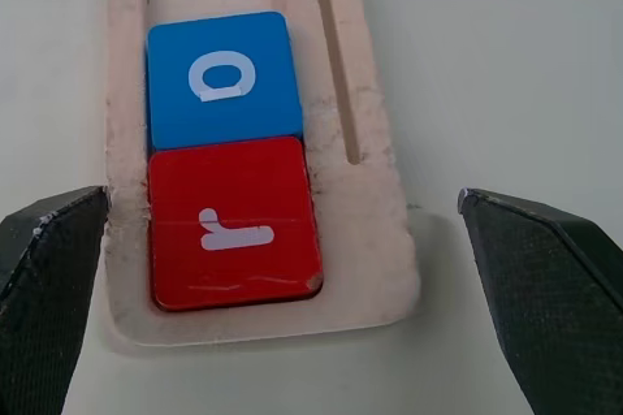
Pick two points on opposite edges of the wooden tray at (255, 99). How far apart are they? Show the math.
Physical size ≈ 6.0 cm
Endpoints: (107, 99), (381, 99)
Size in the image = 381 − 107 = 274 px
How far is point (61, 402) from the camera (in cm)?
7.5
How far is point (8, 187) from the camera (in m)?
0.108
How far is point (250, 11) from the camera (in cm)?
12.5
